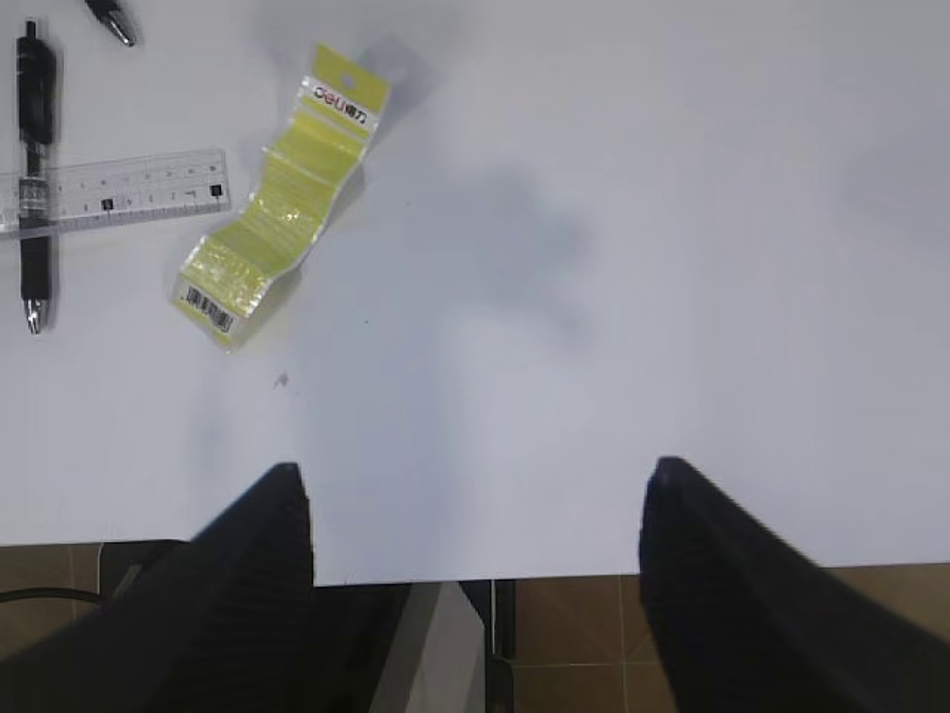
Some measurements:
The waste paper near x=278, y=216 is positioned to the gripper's left.
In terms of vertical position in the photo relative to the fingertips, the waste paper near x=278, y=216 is further up.
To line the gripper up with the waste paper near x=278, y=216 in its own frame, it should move 8.7 centimetres left and 2.1 centimetres down.
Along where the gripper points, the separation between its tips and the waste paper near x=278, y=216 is 24.0 centimetres.
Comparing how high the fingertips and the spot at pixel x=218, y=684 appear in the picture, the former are higher.
